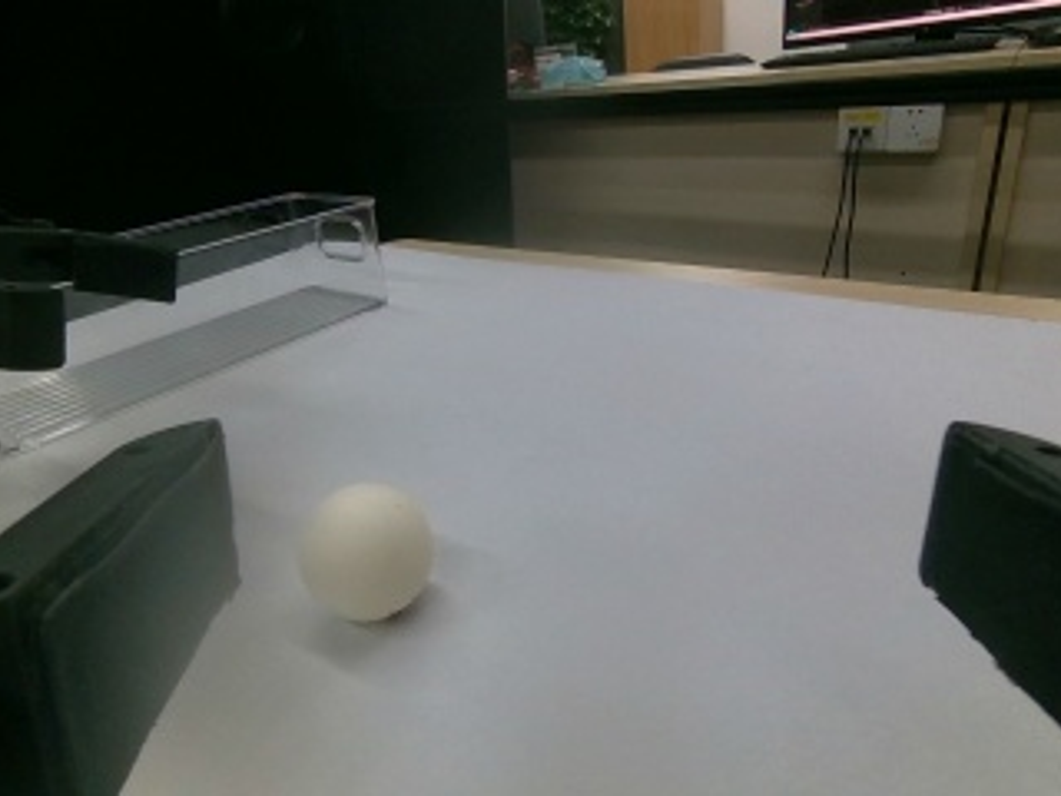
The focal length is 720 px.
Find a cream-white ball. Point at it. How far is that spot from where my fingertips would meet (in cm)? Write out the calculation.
Where the fingertips would meet: pixel (566, 439), depth ≈ 11.2 cm
Cream-white ball: pixel (366, 542), depth ≈ 19.9 cm
Forward = object depth - fingertip depth = 19.9 - 11.2 = 8.7 cm
Right of the fingertips ≈ -4.8 cm
Down from the fingertips ≈ 3.3 cm
Straight-line distance = √(forward² + right² + down²) = √(8.7² + (-4.8)² + 3.3²) = 10.5 cm
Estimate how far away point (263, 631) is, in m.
0.219
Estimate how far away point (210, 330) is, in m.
0.412
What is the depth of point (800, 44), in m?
1.606
